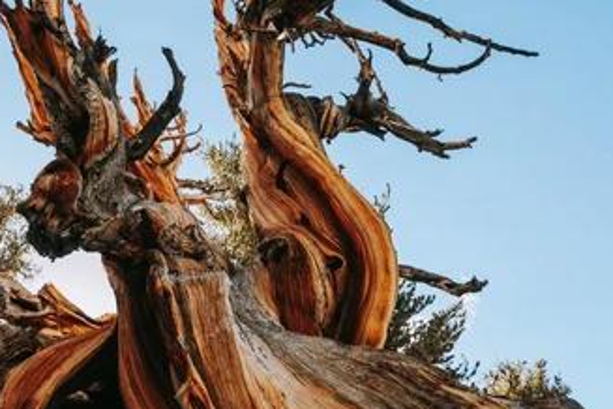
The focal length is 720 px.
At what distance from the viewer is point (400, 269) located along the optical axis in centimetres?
449

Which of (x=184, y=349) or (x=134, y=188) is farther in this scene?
(x=134, y=188)

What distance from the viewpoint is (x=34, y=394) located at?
3202mm

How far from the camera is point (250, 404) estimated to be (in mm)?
2647

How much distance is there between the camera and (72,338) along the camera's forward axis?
3464 mm

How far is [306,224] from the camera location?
14.2 ft

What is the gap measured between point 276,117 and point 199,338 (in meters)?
2.02

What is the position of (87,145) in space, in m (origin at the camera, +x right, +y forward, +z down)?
(-1.04, 3.38, -0.28)

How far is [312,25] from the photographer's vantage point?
5117 mm

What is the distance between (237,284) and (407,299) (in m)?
3.79

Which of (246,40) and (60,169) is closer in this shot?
(60,169)

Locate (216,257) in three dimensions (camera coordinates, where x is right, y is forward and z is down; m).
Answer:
(-0.39, 3.10, 0.23)

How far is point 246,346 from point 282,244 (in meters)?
1.28

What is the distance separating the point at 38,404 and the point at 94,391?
0.44m

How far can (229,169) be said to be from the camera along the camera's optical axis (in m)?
10.1

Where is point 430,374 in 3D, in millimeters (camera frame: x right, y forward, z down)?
(478, 2836, 661)

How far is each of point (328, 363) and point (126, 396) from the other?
2.97ft

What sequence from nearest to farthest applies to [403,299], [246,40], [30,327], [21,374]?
[21,374] → [30,327] → [246,40] → [403,299]

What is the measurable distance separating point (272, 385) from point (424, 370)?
1.98 ft

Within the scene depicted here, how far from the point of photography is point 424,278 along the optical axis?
4509 mm

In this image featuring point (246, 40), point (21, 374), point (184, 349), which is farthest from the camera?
point (246, 40)

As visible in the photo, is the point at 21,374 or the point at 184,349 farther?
the point at 21,374

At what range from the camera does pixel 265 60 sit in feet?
15.1
